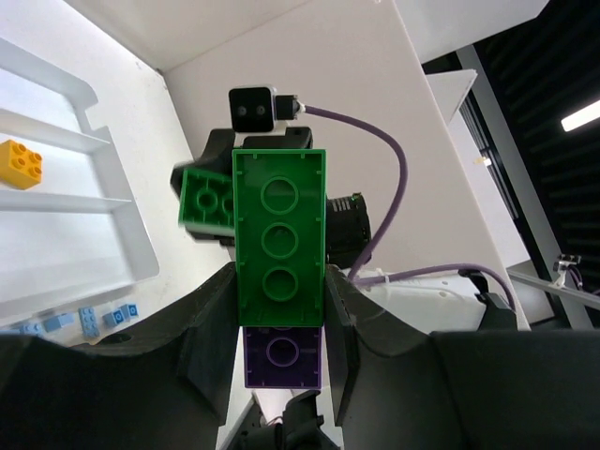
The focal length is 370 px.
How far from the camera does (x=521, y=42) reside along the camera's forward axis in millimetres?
3091

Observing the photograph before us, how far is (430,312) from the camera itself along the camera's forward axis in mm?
408

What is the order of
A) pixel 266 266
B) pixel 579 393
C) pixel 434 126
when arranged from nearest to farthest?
1. pixel 579 393
2. pixel 266 266
3. pixel 434 126

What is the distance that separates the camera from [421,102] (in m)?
0.789

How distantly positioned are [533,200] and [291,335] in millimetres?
4131

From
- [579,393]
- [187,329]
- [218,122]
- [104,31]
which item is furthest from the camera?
[218,122]

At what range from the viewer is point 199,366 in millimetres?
81

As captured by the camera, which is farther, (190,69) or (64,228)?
(190,69)

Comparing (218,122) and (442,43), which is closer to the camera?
(218,122)

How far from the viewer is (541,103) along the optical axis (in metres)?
3.129

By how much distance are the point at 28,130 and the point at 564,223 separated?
4200 mm

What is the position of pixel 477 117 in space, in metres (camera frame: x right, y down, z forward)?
(1.764, -1.129, 3.651)

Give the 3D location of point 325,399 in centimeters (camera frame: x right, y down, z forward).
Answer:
(3.4, 24.0, 51.7)

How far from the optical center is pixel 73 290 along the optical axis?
0.359 m

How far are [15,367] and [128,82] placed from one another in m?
0.739

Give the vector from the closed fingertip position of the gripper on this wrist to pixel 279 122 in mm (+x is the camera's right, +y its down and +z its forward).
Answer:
(-15, -119, 200)

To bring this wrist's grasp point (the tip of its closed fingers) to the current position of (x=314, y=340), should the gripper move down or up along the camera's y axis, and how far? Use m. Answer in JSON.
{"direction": "down", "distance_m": 0.028}

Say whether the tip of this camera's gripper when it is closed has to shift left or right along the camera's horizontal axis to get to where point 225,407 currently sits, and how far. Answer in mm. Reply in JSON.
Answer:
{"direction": "left", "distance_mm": 17}

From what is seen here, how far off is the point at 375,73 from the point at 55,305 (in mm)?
736

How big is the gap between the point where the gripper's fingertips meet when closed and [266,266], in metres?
0.015

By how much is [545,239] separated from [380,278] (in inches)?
153.62

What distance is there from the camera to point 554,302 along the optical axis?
3.525 m

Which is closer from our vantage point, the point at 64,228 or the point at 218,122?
the point at 64,228

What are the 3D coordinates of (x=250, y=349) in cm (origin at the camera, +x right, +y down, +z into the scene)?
(-2.0, 4.7, 14.6)

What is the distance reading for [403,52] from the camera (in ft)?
2.603

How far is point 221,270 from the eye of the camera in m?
0.134

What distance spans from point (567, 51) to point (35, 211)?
11.374ft
